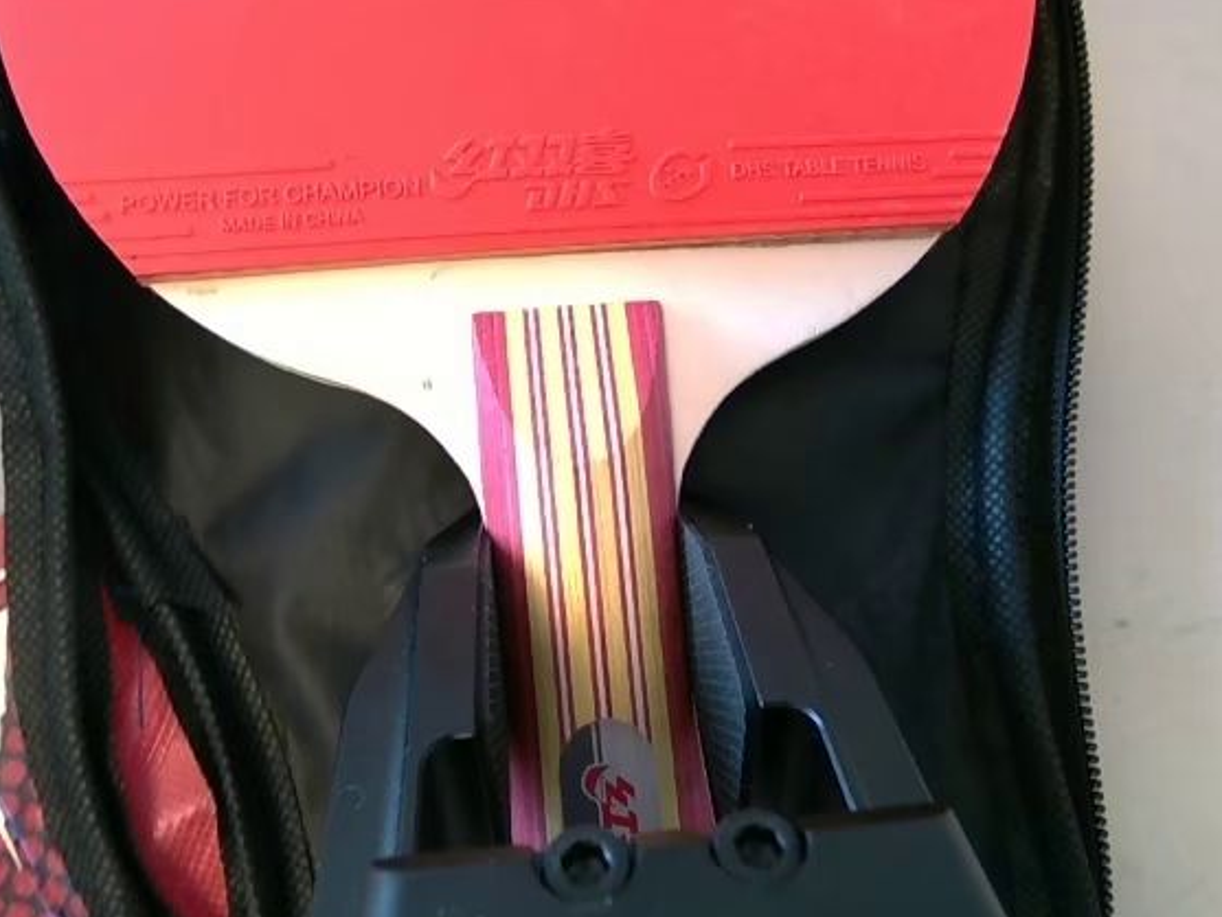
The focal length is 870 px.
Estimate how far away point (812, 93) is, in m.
0.108
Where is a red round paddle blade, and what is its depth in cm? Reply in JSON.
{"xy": [240, 112], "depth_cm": 10.6}
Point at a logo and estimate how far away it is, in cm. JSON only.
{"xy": [611, 793], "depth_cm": 11.1}
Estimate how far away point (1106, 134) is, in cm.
13.4
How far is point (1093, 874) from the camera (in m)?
0.122
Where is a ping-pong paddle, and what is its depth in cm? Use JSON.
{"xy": [363, 161], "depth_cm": 10.8}
